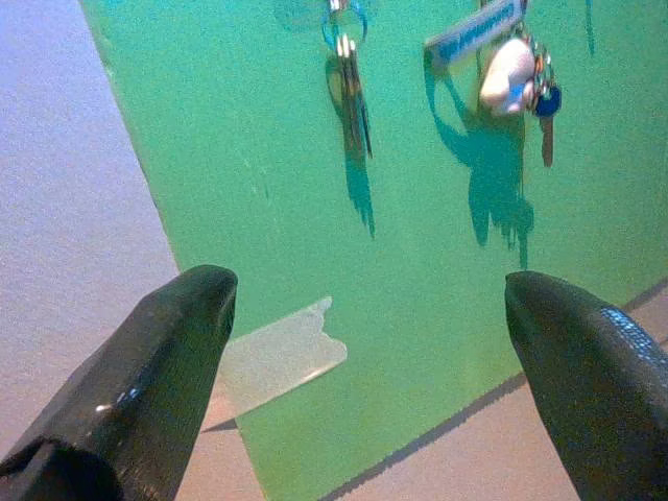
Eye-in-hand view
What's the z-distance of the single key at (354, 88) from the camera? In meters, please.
~0.216 m.
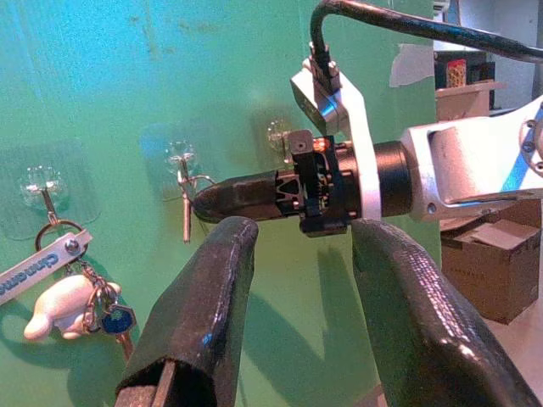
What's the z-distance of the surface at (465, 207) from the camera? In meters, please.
~0.193 m.
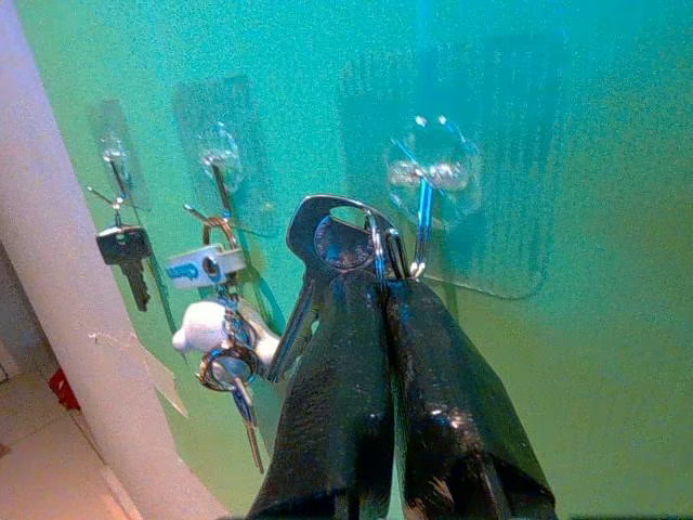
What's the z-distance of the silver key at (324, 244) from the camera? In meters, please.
~0.110 m.
